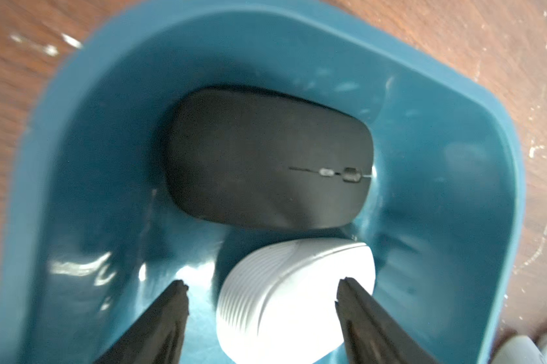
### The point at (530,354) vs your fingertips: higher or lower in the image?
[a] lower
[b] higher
[a]

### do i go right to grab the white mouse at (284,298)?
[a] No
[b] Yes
[b]

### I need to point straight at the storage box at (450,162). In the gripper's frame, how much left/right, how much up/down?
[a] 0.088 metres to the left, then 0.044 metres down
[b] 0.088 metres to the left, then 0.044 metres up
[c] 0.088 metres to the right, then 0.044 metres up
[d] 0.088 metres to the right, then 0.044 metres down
[c]

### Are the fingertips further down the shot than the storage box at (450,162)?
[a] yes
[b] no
[a]

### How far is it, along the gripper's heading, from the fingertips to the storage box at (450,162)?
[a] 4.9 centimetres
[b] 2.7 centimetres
[b]

